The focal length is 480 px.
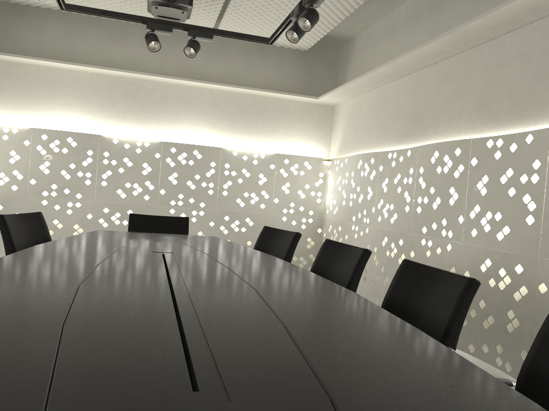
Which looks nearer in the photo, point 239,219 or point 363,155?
point 363,155

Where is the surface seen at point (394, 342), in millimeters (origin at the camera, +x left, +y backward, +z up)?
(-267, -1055, -305)

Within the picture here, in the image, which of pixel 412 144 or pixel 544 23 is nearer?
pixel 544 23

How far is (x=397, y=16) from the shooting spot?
4.10m

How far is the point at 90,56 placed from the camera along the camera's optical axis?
4.68 meters

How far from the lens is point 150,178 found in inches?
187

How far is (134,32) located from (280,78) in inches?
61.6

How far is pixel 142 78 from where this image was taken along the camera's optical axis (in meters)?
4.75

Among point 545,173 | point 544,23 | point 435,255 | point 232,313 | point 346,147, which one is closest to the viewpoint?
point 232,313

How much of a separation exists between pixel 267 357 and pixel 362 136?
3942 mm

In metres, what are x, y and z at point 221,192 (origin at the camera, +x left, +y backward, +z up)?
(0.55, -4.94, 0.13)

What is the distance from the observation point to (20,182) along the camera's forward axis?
14.6ft

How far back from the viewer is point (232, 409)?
67cm

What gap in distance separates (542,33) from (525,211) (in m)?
0.96

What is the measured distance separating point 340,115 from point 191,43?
7.55ft

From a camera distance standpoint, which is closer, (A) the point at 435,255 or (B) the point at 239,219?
(A) the point at 435,255

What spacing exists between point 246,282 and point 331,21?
3.12m

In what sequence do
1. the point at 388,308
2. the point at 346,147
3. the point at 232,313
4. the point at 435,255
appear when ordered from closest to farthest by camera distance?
1. the point at 232,313
2. the point at 388,308
3. the point at 435,255
4. the point at 346,147

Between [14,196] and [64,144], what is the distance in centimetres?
66

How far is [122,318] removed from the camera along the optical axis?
1071 mm

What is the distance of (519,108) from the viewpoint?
266 centimetres

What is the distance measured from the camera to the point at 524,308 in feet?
7.99

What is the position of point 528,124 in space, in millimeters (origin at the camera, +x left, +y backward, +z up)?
(-1385, -2589, 442)
